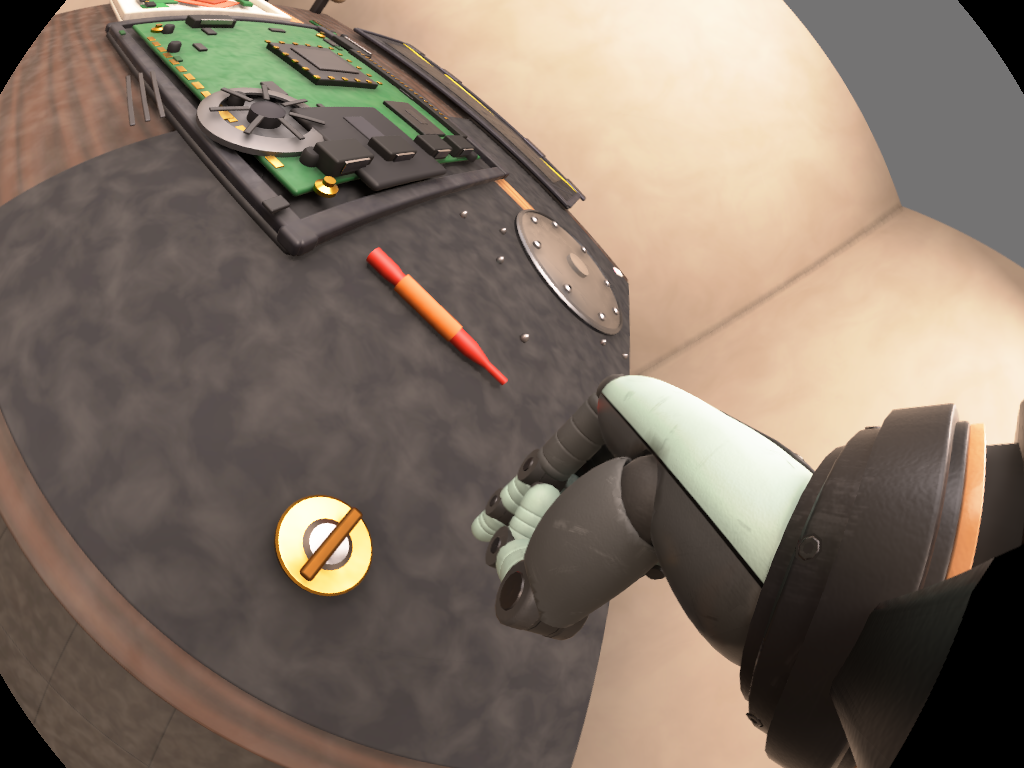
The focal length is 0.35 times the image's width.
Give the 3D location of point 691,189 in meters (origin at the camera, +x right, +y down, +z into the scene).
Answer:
(0.933, -1.011, 1.488)

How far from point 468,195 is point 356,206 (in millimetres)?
351

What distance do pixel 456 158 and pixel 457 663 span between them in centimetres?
84.0

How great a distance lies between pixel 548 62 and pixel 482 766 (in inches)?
89.31

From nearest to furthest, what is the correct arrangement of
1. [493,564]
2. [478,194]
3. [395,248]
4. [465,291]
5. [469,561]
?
[493,564] < [469,561] < [395,248] < [465,291] < [478,194]

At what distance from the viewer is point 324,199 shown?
362 mm

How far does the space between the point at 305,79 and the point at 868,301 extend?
83.28 inches

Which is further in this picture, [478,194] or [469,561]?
[478,194]

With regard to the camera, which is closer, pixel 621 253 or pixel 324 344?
pixel 324 344

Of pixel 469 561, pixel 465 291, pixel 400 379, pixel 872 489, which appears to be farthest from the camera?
pixel 465 291

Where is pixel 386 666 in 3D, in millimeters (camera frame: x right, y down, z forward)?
(-95, 214, 197)

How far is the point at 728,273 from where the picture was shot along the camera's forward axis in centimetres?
168.1

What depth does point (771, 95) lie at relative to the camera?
3.312 feet

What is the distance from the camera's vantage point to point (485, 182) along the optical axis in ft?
2.433

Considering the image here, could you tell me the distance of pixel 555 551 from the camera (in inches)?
2.99

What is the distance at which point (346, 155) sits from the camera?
35.0cm

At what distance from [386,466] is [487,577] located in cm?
14.1

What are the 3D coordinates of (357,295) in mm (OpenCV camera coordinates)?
(-167, -96, 352)

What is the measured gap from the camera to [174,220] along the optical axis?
0.211 metres

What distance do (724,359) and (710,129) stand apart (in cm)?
122.1

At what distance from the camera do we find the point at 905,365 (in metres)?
0.714

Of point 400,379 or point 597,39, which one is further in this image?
point 597,39

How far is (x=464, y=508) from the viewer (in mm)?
325
